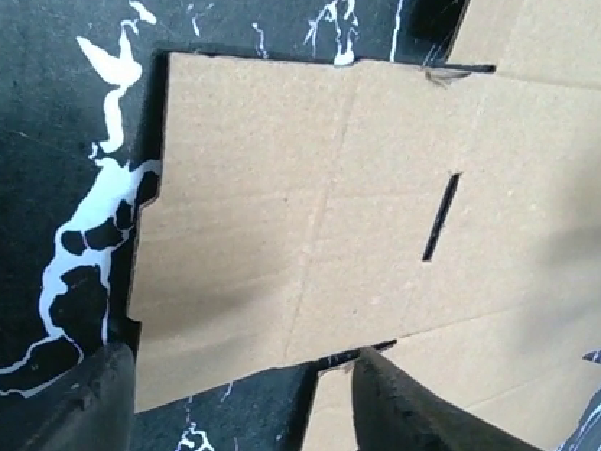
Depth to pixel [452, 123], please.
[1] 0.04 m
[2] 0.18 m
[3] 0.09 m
[2] 0.18 m

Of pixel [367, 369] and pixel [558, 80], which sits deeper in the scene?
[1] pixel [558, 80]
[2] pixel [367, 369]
[1] pixel [558, 80]

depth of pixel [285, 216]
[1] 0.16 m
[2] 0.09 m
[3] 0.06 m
[1] 0.16 m

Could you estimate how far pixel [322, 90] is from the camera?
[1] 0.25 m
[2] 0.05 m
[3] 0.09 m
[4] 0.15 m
[4] 0.15 m

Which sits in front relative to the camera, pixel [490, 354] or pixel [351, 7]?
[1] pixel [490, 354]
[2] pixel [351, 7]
[2] pixel [351, 7]

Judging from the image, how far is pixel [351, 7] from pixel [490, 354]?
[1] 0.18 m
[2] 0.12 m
[1] 0.18 m

